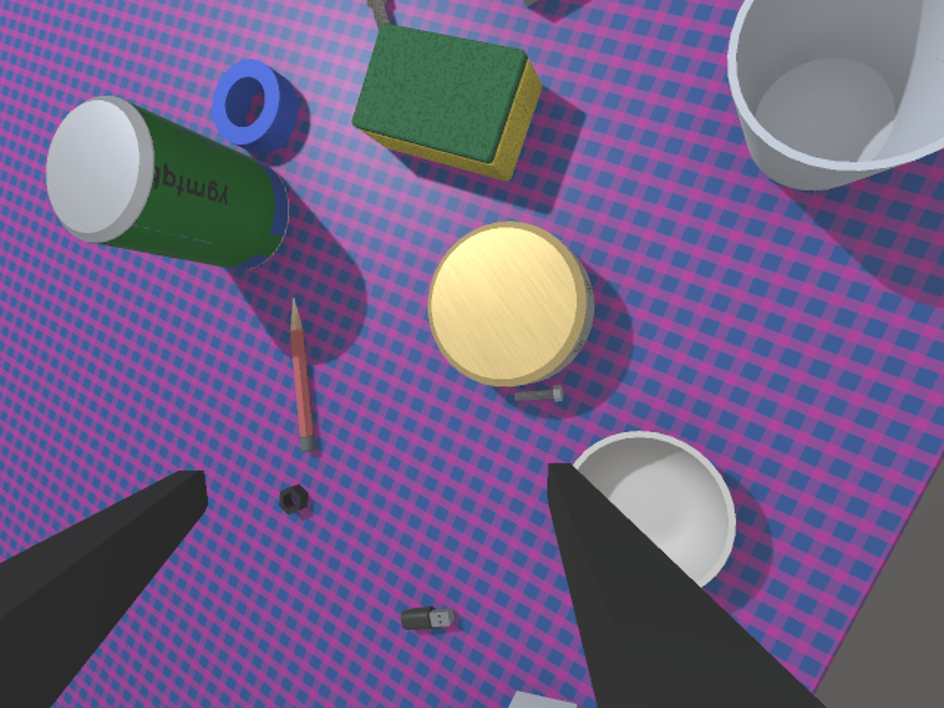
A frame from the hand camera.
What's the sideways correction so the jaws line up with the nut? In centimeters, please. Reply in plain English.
Centering the tool tip on the nut calls for a sideways translation of 10 cm to the left.

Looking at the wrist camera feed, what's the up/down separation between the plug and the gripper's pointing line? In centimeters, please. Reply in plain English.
In the tool frame, the up-or-down offset from the tool line to the plug is 17 cm down.

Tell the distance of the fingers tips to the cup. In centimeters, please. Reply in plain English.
The gap from the gripper tips to the cup is around 28 cm.

